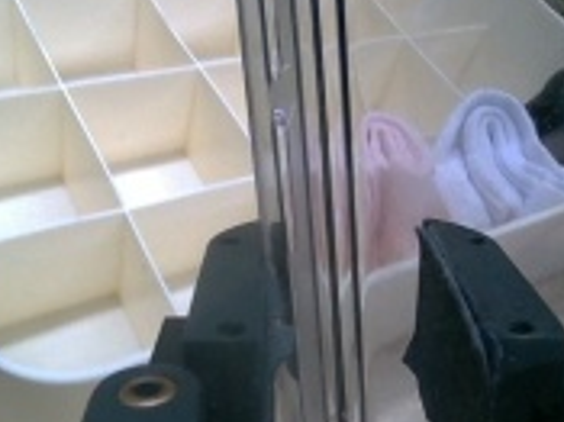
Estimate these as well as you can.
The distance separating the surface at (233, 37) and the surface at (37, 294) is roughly 187 mm.
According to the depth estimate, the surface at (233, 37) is 370 mm from the camera.
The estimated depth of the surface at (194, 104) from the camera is 300 mm.
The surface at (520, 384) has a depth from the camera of 72 mm.
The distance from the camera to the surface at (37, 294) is 239 mm.
